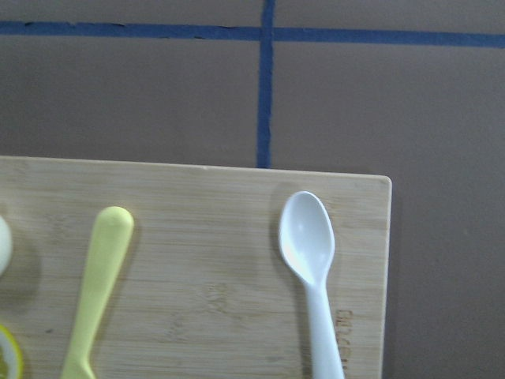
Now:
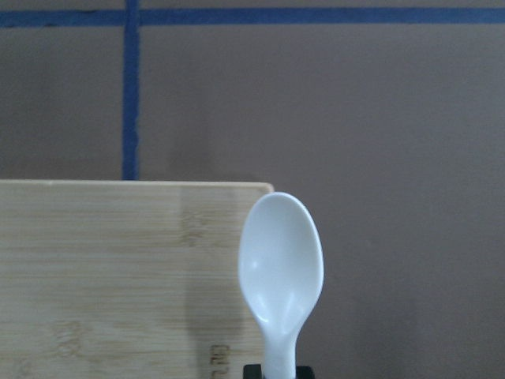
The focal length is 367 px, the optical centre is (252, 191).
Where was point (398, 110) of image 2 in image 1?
[458, 126]
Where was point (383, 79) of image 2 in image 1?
[446, 100]
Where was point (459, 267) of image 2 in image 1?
out of view
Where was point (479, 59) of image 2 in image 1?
out of view
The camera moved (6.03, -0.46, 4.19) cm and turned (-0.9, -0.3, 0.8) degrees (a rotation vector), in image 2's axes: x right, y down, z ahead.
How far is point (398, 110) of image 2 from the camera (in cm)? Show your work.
Match in image 1: (458, 126)
Lens distortion: small
Corrected for the turn = (458, 126) rotated by (0.9, 0.3, -0.8) degrees = (460, 117)
Disparity in x = 460 − 398 = 62 px
Pixels from centre = 460 − 252 = 208 px
Depth = (focal length × move right − pixels from centre × move ahead) / disparity = (367 × 6.03 − 208 × 4.19) / 62 = (2213.01 − 871.52) / 62 = 1341.49 / 62 = 21.6 cm
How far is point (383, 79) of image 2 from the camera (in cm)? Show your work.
Match in image 1: (446, 100)
Lens distortion: small
Corrected for the turn = (446, 100) rotated by (0.9, 0.3, -0.8) degrees = (448, 91)
Disparity in x = 448 − 383 = 65 px
Pixels from centre = 448 − 252 = 196 px
Depth = (focal length × move right − pixels from centre × move ahead) / disparity = (367 × 6.03 − 196 × 4.19) / 65 = (2213.01 − 821.24) / 65 = 1391.77 / 65 = 21.4 cm
